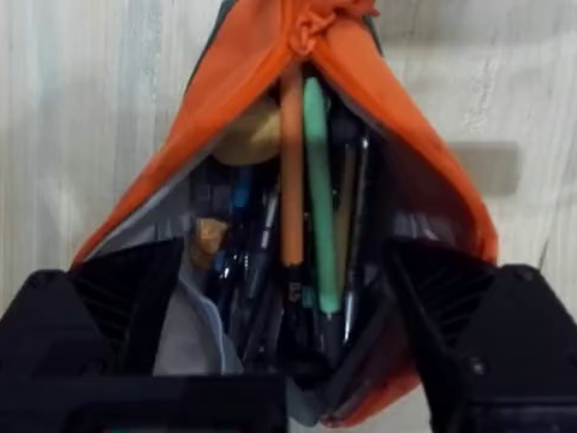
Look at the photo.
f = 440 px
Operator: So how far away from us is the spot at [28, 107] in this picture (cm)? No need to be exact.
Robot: roughly 26 cm
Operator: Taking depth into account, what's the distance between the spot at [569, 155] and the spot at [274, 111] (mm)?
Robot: roughly 159 mm
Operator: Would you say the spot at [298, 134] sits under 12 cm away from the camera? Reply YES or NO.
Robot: NO
